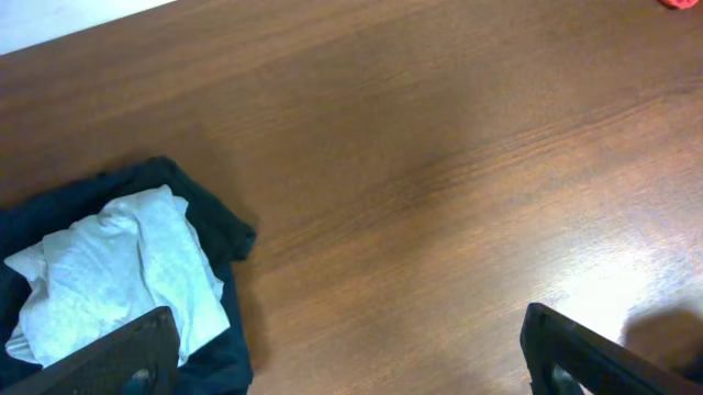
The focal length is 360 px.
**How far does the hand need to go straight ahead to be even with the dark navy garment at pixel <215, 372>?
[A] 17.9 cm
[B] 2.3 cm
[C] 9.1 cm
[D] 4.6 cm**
A

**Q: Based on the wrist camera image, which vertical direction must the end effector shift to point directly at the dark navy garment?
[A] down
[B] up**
A

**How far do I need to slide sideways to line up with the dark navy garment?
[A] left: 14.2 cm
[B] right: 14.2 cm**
A

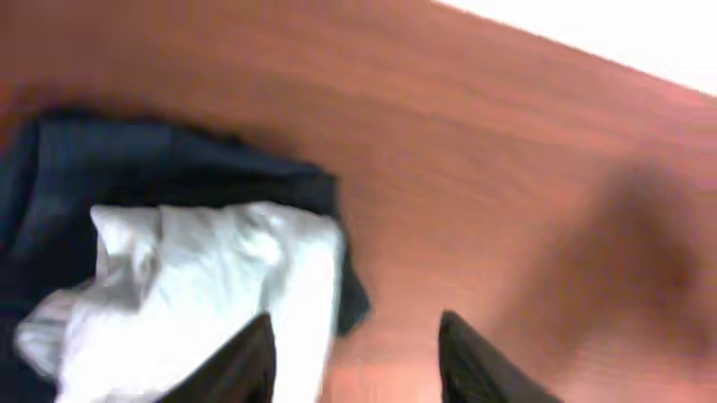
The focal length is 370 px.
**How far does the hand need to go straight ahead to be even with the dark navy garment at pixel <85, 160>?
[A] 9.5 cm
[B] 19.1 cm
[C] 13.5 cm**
B

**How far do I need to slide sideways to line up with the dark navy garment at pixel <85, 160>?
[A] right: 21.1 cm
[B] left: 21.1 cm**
B

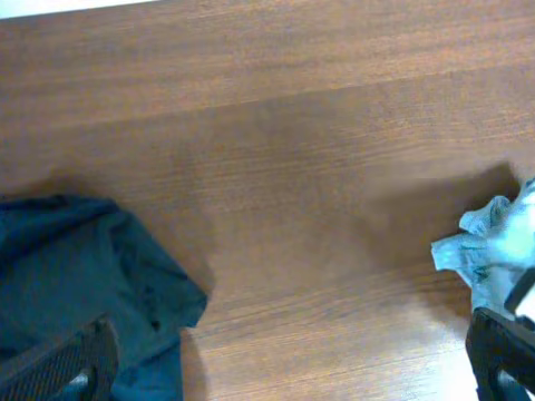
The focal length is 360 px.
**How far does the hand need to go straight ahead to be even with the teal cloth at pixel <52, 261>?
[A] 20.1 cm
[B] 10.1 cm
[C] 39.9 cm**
A

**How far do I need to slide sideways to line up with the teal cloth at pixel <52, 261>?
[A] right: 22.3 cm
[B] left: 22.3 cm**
B

